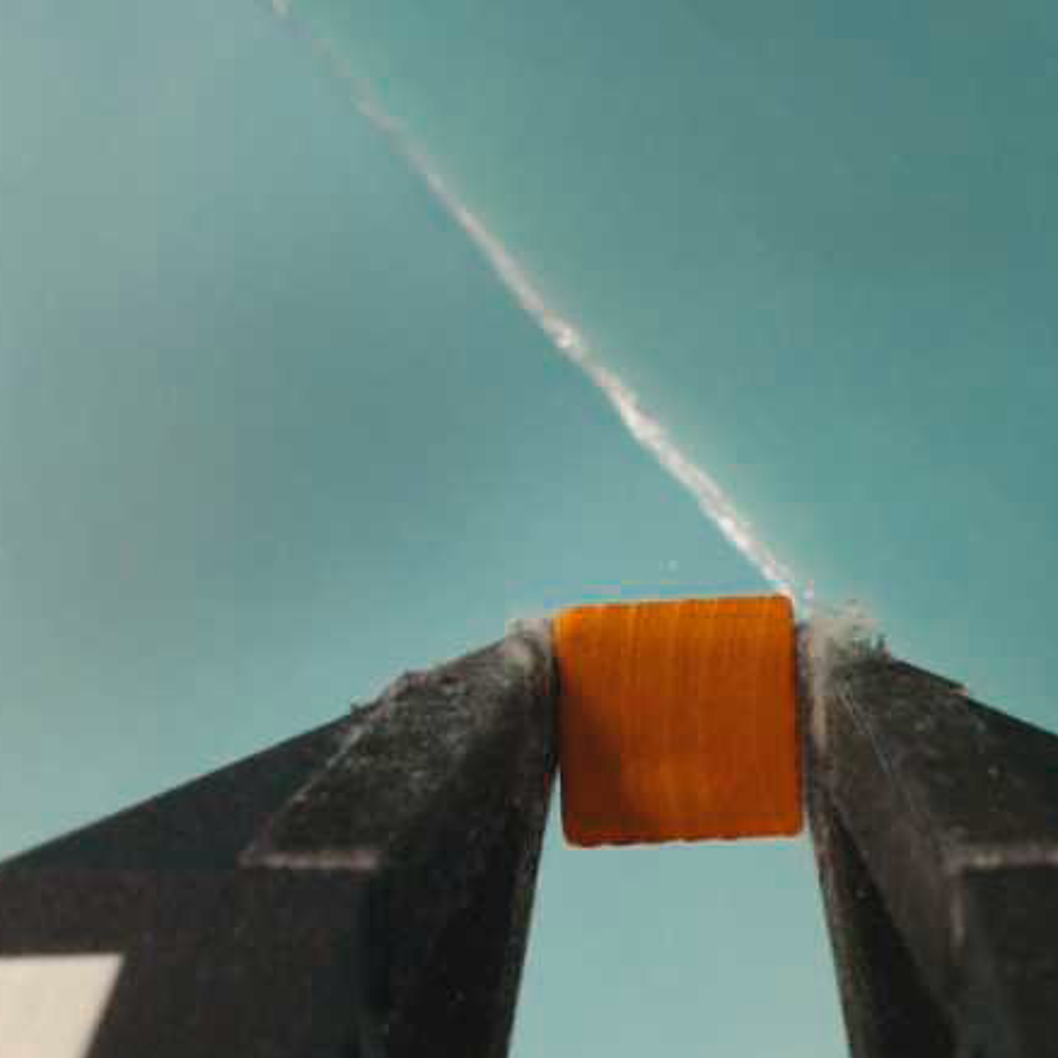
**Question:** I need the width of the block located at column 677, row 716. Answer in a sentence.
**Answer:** Side to side, the width of the block located at column 677, row 716 is about 0.021 m.

